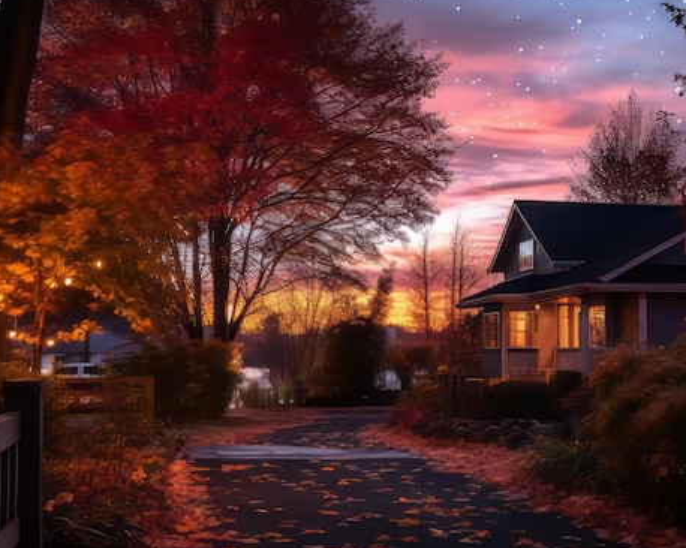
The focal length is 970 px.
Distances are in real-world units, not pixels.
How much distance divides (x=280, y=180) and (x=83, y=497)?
17.0 metres

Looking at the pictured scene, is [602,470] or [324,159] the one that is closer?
[602,470]

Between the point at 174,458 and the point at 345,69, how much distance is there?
38.3 feet

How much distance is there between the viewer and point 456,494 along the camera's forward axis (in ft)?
39.6

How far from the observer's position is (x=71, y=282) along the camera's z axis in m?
14.4

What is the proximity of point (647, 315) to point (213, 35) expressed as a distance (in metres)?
15.3

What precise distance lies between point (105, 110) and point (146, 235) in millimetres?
6116

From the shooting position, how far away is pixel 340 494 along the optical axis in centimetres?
1196

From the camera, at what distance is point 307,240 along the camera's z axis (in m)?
29.3

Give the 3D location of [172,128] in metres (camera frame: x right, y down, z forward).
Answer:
(-3.78, -3.25, 21.55)

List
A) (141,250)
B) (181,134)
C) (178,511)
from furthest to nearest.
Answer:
1. (181,134)
2. (141,250)
3. (178,511)

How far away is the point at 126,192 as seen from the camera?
14.3 meters

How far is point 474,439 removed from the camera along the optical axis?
60.6ft

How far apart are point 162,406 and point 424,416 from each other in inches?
248

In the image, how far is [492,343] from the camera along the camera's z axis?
36.9 metres

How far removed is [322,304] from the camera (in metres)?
48.4

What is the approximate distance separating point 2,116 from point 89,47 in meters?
10.3

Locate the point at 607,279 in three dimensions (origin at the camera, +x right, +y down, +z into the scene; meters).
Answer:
(7.63, 0.15, 28.26)

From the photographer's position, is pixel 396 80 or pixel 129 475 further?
pixel 396 80

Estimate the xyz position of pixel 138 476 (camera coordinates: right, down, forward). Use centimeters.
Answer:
(-232, 231, 1097)

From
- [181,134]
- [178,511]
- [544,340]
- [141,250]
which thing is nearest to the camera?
[178,511]

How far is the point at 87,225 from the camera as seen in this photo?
44.4ft

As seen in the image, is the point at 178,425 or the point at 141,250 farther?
the point at 178,425
